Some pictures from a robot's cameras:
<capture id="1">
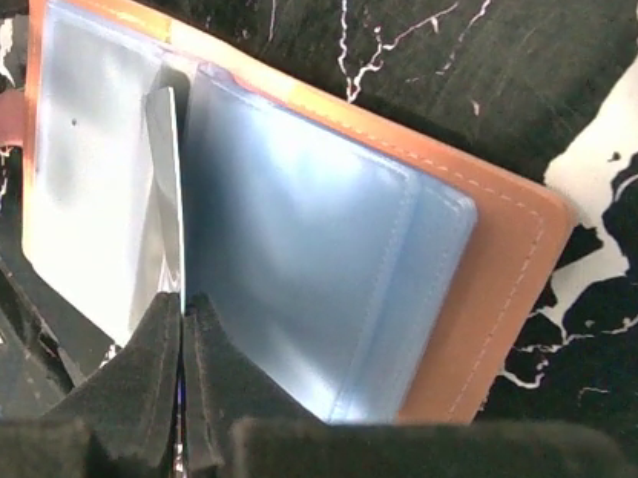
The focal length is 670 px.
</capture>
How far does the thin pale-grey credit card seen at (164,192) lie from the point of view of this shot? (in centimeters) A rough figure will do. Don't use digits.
Seventeen centimetres.

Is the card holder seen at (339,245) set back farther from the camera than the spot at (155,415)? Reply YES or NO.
YES.

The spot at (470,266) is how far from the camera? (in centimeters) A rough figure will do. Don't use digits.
Thirteen centimetres.

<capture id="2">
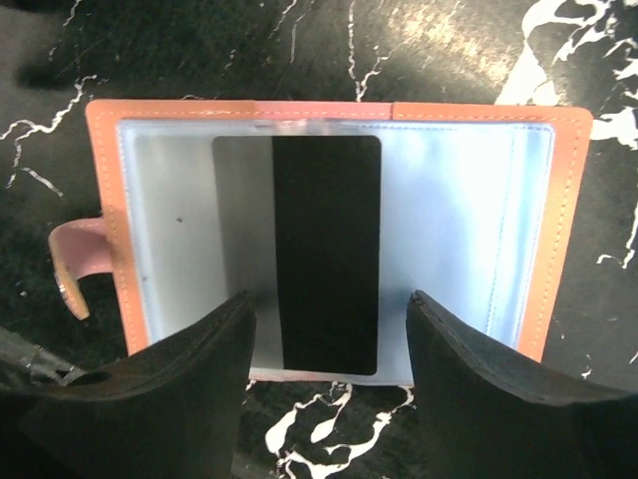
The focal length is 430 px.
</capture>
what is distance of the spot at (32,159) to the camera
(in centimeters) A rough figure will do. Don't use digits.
Sixteen centimetres.

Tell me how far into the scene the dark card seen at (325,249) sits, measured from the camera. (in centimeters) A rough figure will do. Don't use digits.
Fifteen centimetres.

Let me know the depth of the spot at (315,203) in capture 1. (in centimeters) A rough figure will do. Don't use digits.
Fourteen centimetres.

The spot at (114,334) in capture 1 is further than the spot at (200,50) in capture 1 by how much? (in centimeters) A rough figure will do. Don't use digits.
Five centimetres.

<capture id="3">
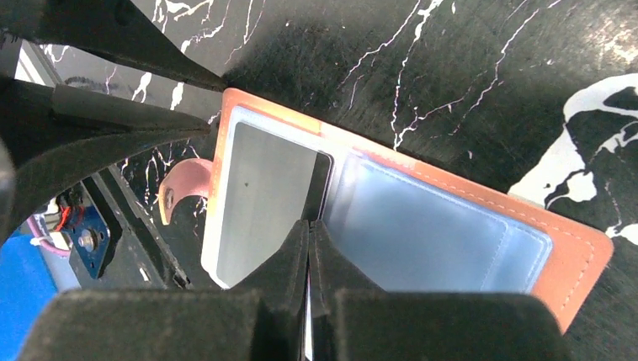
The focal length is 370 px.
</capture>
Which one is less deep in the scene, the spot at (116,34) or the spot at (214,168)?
The spot at (116,34).

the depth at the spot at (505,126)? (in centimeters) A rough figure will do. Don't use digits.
Eleven centimetres.

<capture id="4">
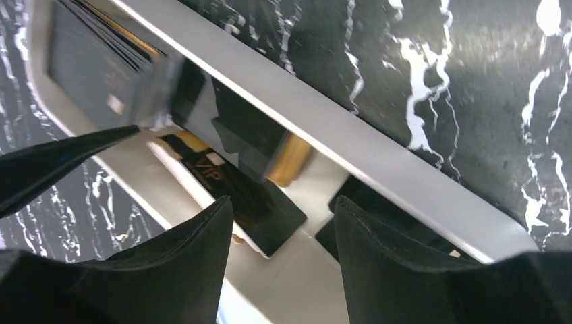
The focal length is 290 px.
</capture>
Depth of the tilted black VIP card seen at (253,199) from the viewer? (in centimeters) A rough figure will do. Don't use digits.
Twenty centimetres.

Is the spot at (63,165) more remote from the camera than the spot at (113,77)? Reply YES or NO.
NO.

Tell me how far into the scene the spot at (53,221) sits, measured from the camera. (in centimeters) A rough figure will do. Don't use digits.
Forty-three centimetres.

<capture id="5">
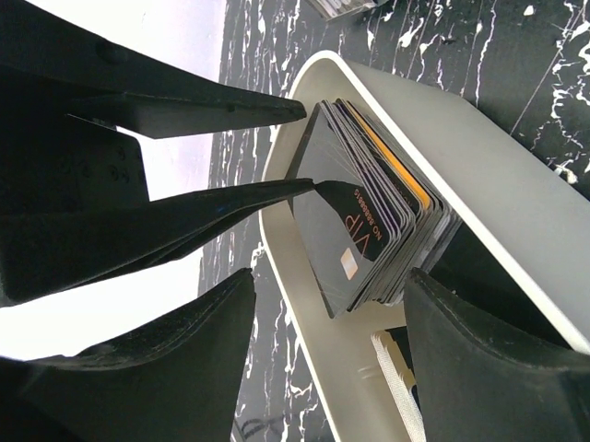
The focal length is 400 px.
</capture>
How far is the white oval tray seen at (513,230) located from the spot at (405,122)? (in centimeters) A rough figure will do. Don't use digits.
Five centimetres.

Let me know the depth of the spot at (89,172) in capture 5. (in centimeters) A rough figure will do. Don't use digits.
Sixteen centimetres.

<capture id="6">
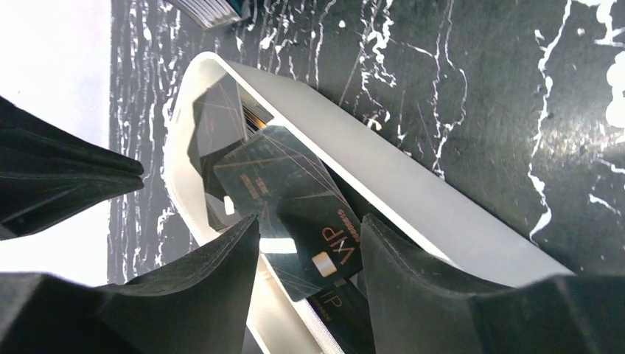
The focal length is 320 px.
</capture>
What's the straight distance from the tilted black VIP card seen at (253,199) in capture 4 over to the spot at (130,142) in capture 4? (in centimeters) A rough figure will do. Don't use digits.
Nine centimetres.

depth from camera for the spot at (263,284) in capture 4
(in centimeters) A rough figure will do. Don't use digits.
Seventeen centimetres.

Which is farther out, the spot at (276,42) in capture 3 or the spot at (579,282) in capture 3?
The spot at (276,42) in capture 3.

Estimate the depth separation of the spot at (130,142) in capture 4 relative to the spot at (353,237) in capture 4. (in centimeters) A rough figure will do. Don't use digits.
Nine centimetres.

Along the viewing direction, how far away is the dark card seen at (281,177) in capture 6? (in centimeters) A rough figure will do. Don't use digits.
Fifteen centimetres.

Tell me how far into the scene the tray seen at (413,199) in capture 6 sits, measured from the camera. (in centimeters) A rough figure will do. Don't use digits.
Twelve centimetres.

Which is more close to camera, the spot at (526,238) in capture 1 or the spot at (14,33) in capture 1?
The spot at (526,238) in capture 1.

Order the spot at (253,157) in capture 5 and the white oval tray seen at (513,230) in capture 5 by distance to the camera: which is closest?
The white oval tray seen at (513,230) in capture 5.

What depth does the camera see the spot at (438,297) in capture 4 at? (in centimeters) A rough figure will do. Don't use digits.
Five centimetres.

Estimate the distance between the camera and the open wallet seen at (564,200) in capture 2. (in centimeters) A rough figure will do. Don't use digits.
Fourteen centimetres.

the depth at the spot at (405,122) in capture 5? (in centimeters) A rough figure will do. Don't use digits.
Thirteen centimetres.

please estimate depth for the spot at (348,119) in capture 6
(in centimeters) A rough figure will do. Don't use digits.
Nineteen centimetres.

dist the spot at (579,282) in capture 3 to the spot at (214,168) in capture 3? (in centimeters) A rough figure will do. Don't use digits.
Sixteen centimetres.

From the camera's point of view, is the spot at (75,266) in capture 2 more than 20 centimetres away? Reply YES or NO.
NO.

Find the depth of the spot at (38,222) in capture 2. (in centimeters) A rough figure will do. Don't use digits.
Seventeen centimetres.

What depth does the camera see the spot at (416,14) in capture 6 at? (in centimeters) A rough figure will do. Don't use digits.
Eighteen centimetres.

